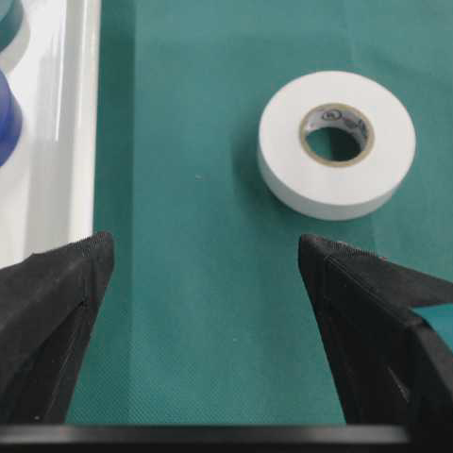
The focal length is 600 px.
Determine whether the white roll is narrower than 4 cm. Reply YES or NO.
NO
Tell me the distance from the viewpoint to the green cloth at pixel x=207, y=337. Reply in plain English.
From where the picture was taken, the green cloth at pixel x=207, y=337 is about 27.5 cm away.
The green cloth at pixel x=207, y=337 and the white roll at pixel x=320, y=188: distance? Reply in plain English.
Measured point to point, the green cloth at pixel x=207, y=337 and the white roll at pixel x=320, y=188 are 8.7 cm apart.
